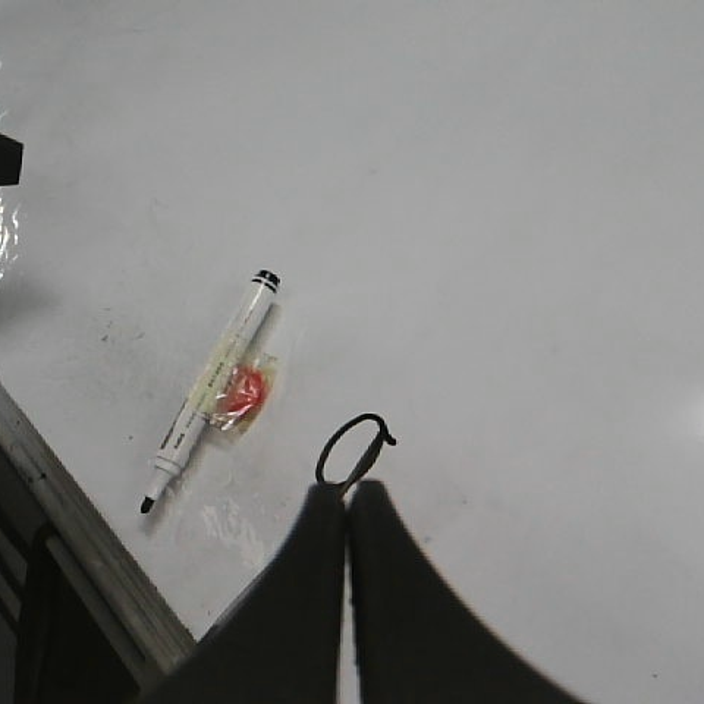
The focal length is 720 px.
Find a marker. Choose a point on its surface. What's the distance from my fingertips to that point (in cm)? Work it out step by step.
Where the fingertips would meet: pixel (354, 531), depth: about 11.7 cm
Marker: pixel (170, 462), depth: about 37.3 cm
Ahead = object depth - fingertip depth = 37.3 - 11.7 = 25.6 cm
Right of the fingertips: about -9.4 cm
Down from the fingertips: about 3.3 cm
Distance = sqrt(ahead^2 + right^2 + down^2) = sqrt(25.6^2 + (-9.4)^2 + 3.3^2) = 27.5 cm
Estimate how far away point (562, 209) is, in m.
0.370
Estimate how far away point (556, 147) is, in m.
0.391
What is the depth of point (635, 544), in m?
0.278
